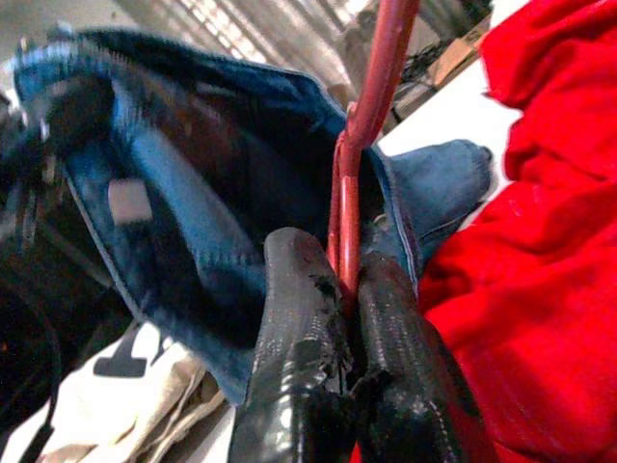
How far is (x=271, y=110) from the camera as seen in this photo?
0.262m

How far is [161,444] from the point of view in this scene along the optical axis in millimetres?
468

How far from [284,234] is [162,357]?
492 millimetres

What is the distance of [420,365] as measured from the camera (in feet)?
0.197

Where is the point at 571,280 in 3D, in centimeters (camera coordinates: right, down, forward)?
(10.2, 1.9, 15.0)

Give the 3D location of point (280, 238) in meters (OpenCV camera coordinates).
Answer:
(-0.006, 0.002, 0.091)

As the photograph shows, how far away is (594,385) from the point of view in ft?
0.440

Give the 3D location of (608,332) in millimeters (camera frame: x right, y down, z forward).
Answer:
(108, 36, 139)

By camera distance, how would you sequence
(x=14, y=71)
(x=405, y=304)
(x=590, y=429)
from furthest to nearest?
(x=14, y=71)
(x=590, y=429)
(x=405, y=304)

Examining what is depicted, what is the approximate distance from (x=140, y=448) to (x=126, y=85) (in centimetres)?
43.7

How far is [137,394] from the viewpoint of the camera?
50.7 centimetres

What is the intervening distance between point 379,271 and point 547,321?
0.356 ft

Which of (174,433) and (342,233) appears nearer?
(342,233)

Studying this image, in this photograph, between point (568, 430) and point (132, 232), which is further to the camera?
point (132, 232)

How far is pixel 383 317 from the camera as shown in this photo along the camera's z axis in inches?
2.69

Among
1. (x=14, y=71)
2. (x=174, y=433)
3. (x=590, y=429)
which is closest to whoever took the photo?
(x=590, y=429)

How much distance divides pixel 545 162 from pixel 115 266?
0.267 meters

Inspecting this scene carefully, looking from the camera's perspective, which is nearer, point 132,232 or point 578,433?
point 578,433

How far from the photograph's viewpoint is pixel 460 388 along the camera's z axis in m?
0.060

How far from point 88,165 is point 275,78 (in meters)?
0.126

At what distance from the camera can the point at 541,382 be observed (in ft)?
0.478

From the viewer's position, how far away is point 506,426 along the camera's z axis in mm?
150
